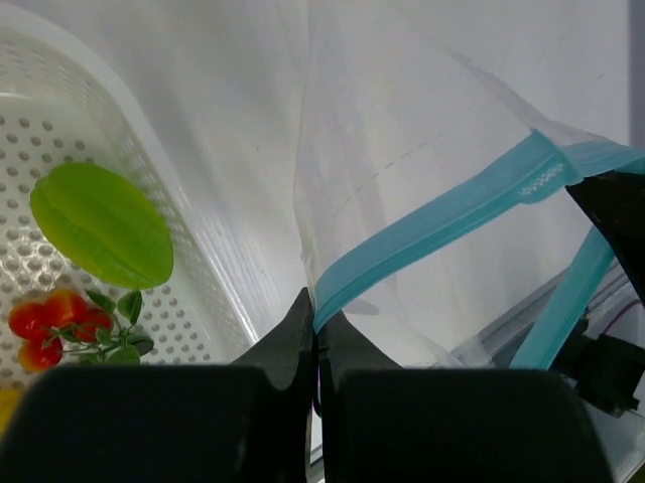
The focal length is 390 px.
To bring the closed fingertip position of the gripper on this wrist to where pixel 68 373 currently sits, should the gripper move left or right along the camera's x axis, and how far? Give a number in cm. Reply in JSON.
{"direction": "left", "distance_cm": 2.0}

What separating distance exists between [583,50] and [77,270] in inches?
23.42

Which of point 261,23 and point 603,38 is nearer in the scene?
point 261,23

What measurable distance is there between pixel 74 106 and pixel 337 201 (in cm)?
21.4

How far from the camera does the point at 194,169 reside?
301 mm

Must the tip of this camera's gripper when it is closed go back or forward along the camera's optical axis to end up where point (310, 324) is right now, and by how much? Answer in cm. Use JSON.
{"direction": "back", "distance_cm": 4.6}

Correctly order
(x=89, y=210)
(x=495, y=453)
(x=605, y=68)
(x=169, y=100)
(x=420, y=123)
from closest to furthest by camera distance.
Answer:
(x=495, y=453)
(x=89, y=210)
(x=169, y=100)
(x=420, y=123)
(x=605, y=68)

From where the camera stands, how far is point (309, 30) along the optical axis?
319 mm

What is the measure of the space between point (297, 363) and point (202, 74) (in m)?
0.273

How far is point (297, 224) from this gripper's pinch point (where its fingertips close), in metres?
0.206

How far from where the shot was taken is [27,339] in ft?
0.836

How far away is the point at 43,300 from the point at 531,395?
1.051ft

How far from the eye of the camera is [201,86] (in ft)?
0.953

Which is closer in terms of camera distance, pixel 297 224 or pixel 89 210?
pixel 89 210

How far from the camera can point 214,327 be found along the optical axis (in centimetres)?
33.1

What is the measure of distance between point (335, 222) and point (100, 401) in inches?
13.37

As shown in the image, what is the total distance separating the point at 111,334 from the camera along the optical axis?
27.8 cm

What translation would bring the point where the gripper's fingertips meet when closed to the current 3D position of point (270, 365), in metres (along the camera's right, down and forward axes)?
(-0.008, 0.004, -0.073)

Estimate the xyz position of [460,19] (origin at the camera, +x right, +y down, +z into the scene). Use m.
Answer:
(0.135, -0.224, 0.385)

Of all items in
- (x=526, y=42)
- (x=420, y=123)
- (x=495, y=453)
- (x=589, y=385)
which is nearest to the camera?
(x=495, y=453)

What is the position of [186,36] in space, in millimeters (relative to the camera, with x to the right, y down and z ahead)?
(-98, -150, 279)

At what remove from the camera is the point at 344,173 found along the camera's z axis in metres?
0.365

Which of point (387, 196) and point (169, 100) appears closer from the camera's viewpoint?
point (169, 100)

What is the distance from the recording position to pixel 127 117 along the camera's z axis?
7.84 inches

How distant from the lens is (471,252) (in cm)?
46.7

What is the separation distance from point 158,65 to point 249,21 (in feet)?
0.252

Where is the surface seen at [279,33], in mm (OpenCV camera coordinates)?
(-35, -167, 308)
